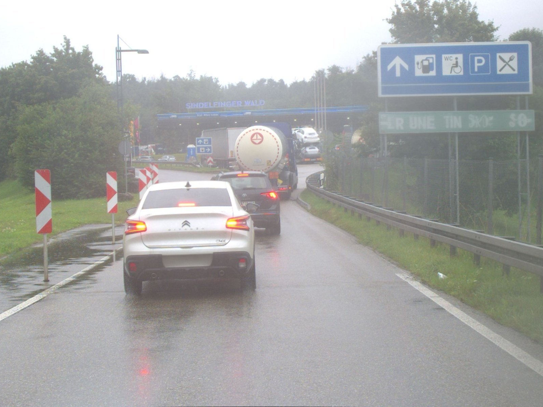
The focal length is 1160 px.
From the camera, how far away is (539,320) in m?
11.9

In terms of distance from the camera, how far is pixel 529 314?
41.8ft

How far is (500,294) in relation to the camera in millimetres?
14121

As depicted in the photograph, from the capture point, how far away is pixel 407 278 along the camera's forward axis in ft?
56.2

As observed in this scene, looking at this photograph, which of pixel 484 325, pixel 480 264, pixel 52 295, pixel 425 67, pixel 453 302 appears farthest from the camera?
pixel 425 67

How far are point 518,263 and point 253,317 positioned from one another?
3.28m

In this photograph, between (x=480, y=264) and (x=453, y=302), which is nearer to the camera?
(x=453, y=302)

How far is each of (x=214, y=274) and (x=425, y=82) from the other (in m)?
20.6

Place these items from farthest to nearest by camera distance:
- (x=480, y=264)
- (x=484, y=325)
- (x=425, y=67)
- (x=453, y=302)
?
(x=425, y=67)
(x=480, y=264)
(x=453, y=302)
(x=484, y=325)

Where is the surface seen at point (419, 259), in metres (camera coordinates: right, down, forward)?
(2.56, 0.97, 20.22)

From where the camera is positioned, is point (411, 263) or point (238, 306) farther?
point (411, 263)

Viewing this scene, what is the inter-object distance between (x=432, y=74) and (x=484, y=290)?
19.4m

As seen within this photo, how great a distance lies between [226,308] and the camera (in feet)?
46.8

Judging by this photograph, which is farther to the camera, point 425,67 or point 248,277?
point 425,67

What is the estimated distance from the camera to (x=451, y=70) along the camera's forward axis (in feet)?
111

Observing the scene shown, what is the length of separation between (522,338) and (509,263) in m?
3.92

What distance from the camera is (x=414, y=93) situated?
33983 millimetres

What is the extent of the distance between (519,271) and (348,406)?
8236mm

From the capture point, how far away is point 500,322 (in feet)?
40.1

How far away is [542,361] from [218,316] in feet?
17.9

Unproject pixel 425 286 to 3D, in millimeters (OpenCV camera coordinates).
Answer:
(2113, 1134, 15994)

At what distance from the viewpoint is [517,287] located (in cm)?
1410

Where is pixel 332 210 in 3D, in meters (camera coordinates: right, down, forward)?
(2.11, 0.23, 39.97)
